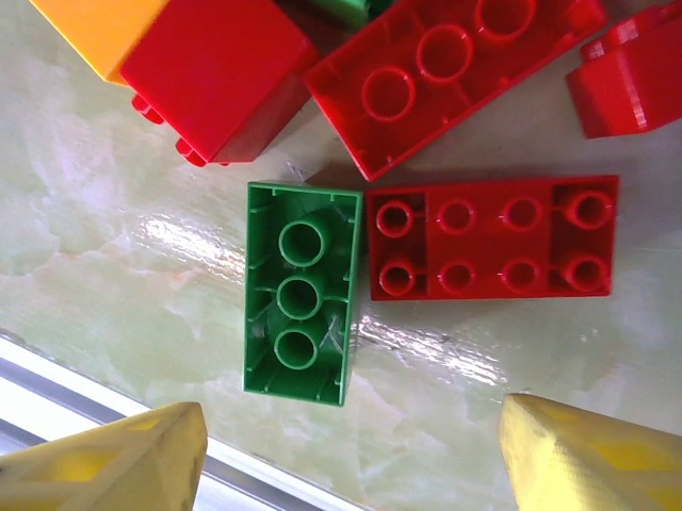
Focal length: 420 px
[request] Which side of the green lego at pixel [304, 229], left or right, should a spoon go if it must sit between the green lego at pixel [304, 229] and the red lego at pixel [524, 238] in the picture?
[reply] right
[request] If the green lego at pixel [304, 229] were shoved straight away from the glossy red brick at pixel [626, 87], which way would it slide in the camera's view, right or left?
[reply] left
[request] To approach the red lego at pixel [524, 238] from its side facing toward the gripper, should you come in from the left or right, in the camera's view?
[reply] left
